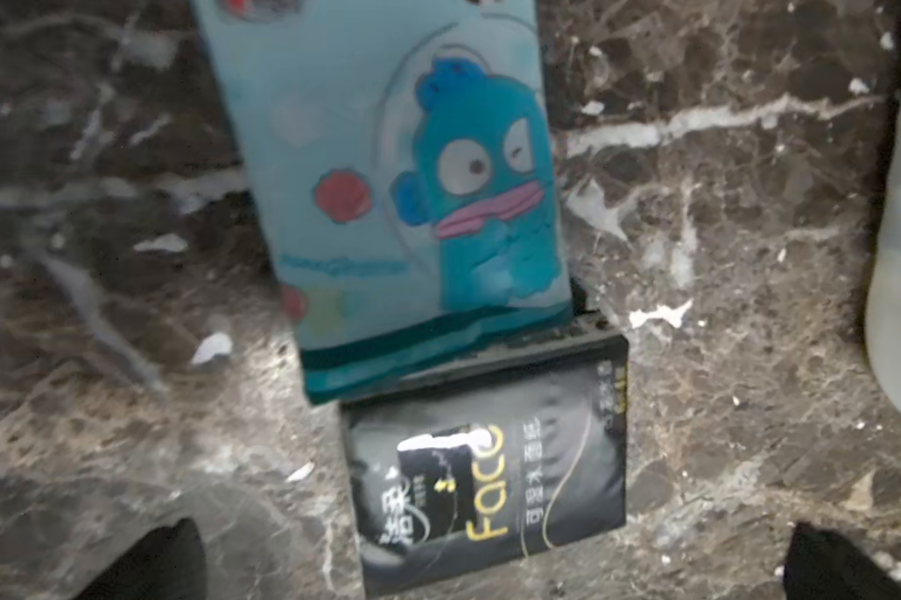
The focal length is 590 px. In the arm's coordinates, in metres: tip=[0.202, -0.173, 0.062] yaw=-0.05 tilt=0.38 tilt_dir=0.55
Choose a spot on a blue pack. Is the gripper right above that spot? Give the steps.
Blue pack: pixel (374, 48)
Where the gripper would land: (463, 450)
Gap right in the picture ≈ -0.015 m
Gap up in the picture ≈ 0.074 m
Picture right, in the arm's axes = (cos(yaw), sin(yaw)) = (cos(-0.05), sin(-0.05)) = (0.999, -0.050)
Picture up, in the arm's axes = (-sin(yaw), cos(yaw)) = (0.050, 0.999)
Move = gap right × picture right + gap up × picture up = -0.015 × (0.999, -0.050) + 0.074 × (0.050, 0.999) = (-0.011, 0.075) m
Target = tip + move = (0.202, -0.173) + (-0.011, 0.075) = (0.191, -0.098) m
Length of the move = √((-0.011)² + 0.075²) = 0.076 m
Lined up (within 0.02 m)? 0.076 ≥ 0.02, so no
